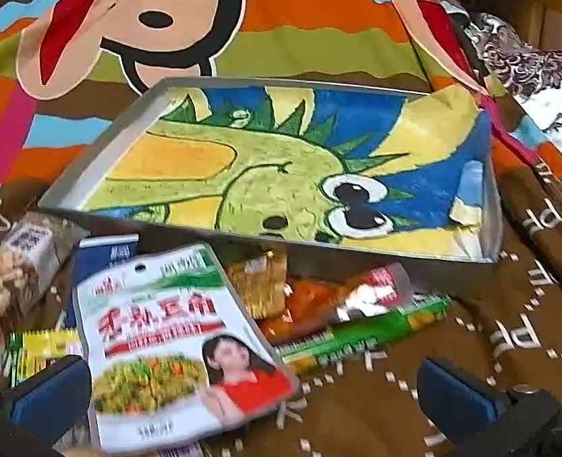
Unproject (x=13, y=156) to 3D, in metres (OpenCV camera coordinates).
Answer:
(-0.268, -0.073, 0.452)

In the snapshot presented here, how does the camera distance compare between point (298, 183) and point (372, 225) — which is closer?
point (372, 225)

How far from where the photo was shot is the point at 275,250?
329mm

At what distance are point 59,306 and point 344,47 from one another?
17.27 inches

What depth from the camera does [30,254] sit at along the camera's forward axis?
307 mm

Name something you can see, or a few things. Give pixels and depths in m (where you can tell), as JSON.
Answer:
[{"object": "yellow-green packet", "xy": [40, 347], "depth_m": 0.259}, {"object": "orange packet", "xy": [336, 303], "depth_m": 0.266}, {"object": "clear biscuit pack", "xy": [6, 293]}, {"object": "gold packet", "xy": [262, 283], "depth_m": 0.300}, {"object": "white pouch", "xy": [175, 347], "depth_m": 0.255}, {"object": "shallow grey tray", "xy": [495, 212], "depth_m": 0.339}]

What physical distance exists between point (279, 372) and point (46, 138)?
39.2 cm

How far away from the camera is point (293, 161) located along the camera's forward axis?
18.17 inches

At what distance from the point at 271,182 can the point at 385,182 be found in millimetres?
99

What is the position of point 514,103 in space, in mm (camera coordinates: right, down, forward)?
(267, -143, 521)

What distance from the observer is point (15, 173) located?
43.2 centimetres

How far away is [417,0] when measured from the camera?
2.112 ft

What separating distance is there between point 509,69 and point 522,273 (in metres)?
0.379

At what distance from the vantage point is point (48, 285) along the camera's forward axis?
12.70 inches

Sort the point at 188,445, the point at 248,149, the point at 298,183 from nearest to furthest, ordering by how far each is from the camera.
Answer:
the point at 188,445 → the point at 298,183 → the point at 248,149

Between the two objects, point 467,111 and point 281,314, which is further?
point 467,111

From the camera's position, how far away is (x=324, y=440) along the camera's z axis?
231 mm

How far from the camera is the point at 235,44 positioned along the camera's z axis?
0.595m
